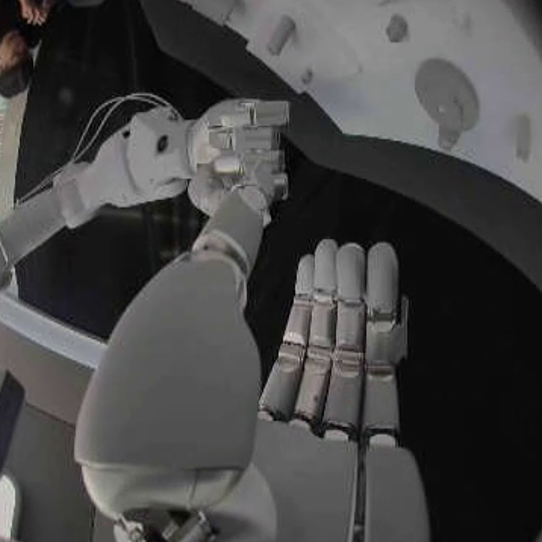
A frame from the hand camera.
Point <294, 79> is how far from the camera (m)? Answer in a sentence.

It's about 0.27 m away.

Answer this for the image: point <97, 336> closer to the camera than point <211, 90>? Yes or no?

No

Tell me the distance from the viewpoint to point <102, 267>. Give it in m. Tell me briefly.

1.21 m from the camera.

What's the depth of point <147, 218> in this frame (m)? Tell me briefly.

Around 1.21 m.

